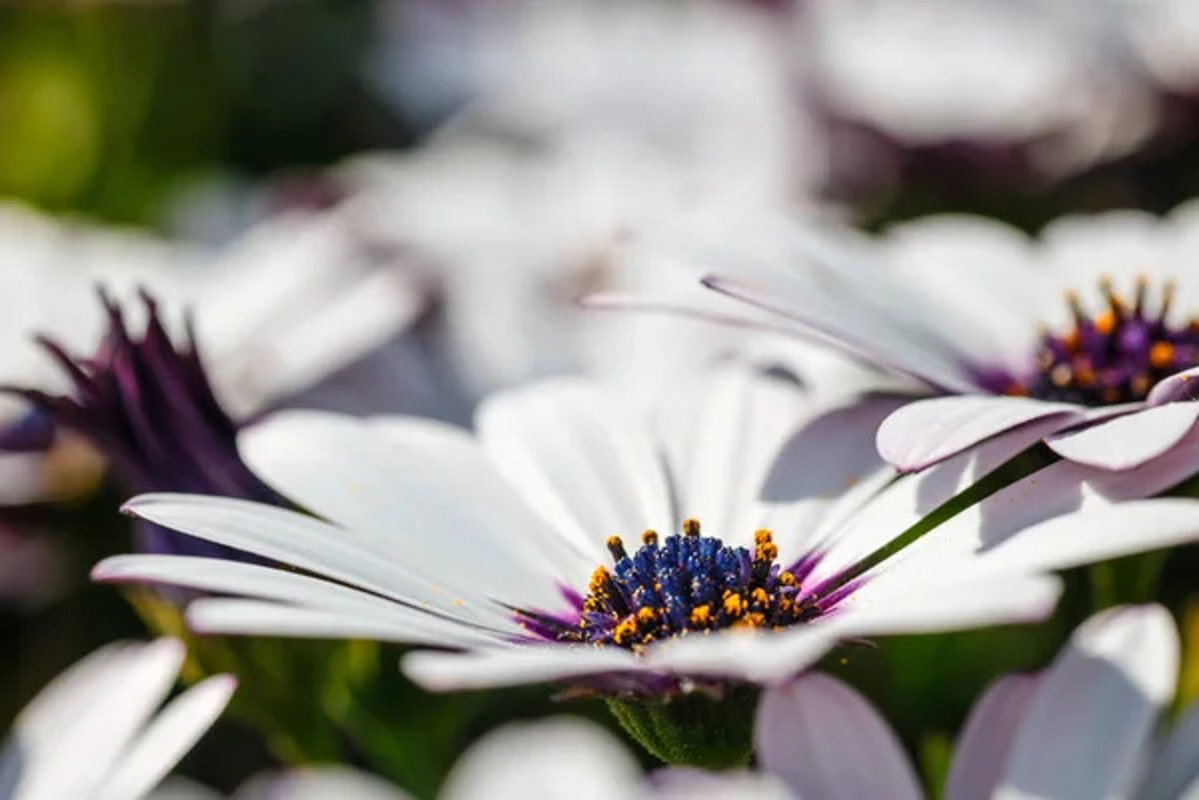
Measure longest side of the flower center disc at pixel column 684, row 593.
0.018 meters
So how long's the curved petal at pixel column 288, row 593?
0.023 meters
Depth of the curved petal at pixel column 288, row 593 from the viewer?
0.152 meters
